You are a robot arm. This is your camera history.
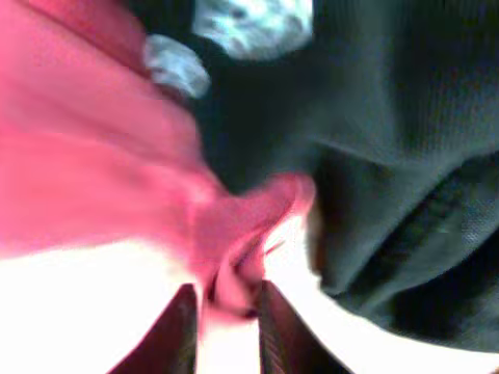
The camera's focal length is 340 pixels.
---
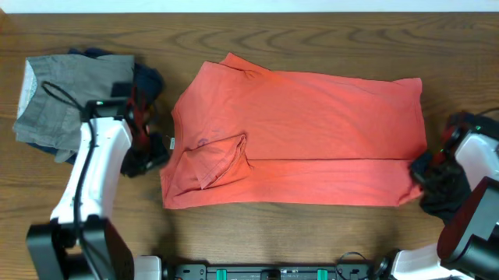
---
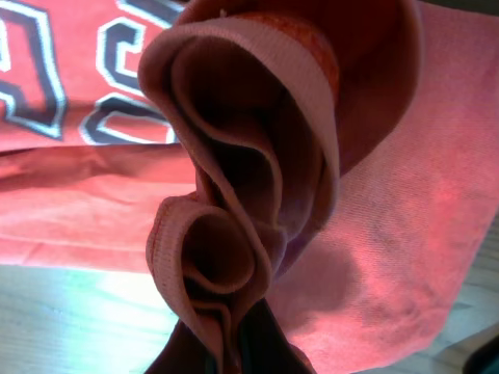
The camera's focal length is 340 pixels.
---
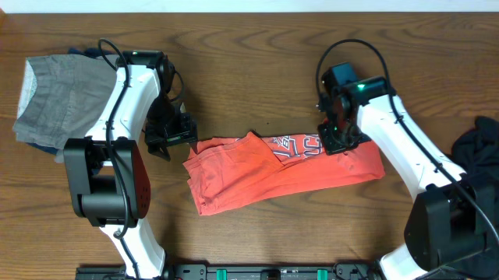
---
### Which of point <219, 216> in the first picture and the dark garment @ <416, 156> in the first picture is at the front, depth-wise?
the dark garment @ <416, 156> in the first picture

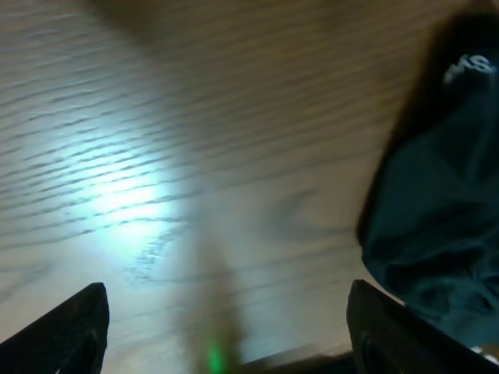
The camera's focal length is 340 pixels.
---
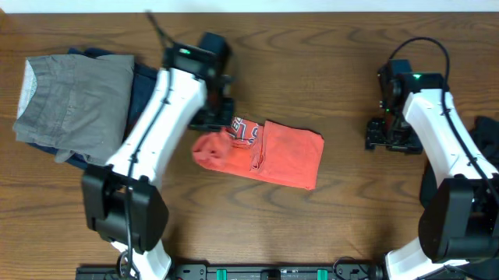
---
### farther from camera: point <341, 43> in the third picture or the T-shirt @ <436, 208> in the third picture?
the T-shirt @ <436, 208> in the third picture

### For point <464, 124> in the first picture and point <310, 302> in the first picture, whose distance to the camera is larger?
point <310, 302> in the first picture

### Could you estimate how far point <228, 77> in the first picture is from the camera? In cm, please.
7.6 centimetres

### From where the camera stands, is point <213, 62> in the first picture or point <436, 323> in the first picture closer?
point <213, 62> in the first picture

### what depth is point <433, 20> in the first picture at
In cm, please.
5.8 centimetres

